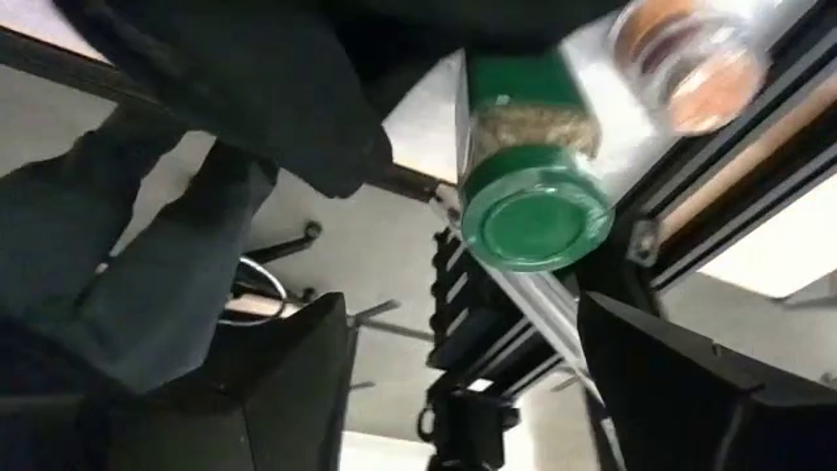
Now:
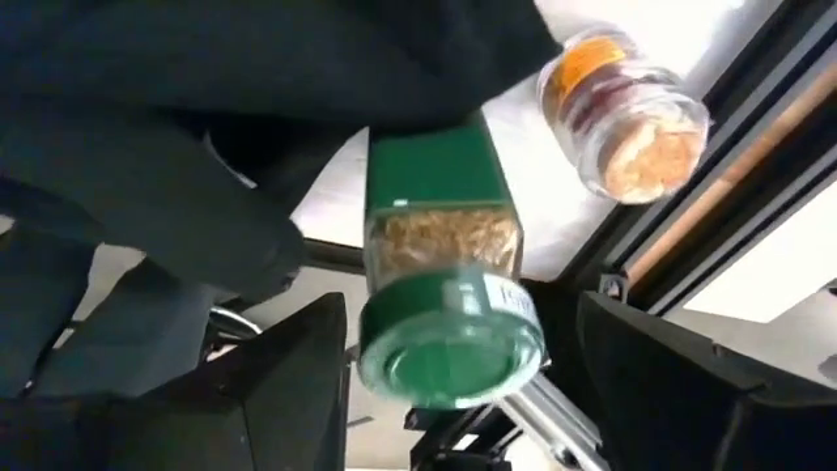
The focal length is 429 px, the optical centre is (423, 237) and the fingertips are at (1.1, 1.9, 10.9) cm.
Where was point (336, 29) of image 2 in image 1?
out of view
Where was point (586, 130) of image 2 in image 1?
[654, 68]
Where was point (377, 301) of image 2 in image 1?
[483, 169]
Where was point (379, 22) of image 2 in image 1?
out of view
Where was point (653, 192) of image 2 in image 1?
[707, 123]
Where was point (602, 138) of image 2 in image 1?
[668, 73]
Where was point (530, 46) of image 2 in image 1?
out of view
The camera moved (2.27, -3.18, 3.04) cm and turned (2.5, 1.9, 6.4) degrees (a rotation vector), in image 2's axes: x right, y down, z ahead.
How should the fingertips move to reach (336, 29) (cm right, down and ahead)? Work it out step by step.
Match in image 1: out of view, so can't triangulate
Depth by eye: about 10.6 cm
Right of the camera = (x - centre x) * depth / focal length = (336 - 423) * 10.6 / 429 = -2.1 cm
Down from the camera = (y - centre y) * depth / focal length = (29 - 237) * 10.6 / 429 = -5.1 cm
Offset = (right, down, depth) - fingertips = (-2.1, -5.1, 10.6) - (1.1, 1.9, 10.9) = (-3.2, -7.0, -0.3) cm
Between the fingers? no
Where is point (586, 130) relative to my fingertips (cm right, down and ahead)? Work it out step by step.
Match in image 1: (654, 68)
Lens distortion: small
Without the rotation = (654, 68) rotated by (-2.5, -1.9, -6.4) degrees = (614, 69)
Disparity in y = 69 - 130 = -61 px
Pixels from centre = 69 - 237 = -168 px
Depth = (focal length * move down - pixels from centre * move ahead) / disparity = (429 * (-3.18) - (-168) * 3.04) / (-61) = (-1364.22 - (-510.72)) / (-61) = -853.5 / (-61) = 14.0 cm
Right of the camera = (x - centre x) * depth / focal length = (586 - 423) * 14.0 / 429 = 5.3 cm
Down from the camera = (y - centre y) * depth / focal length = (130 - 237) * 14.0 / 429 = -3.5 cm
Offset = (right, down, depth) - fingertips = (5.3, -3.5, 14.0) - (1.1, 1.9, 10.9) = (4.2, -5.4, 3.1) cm
Between the fingers? no
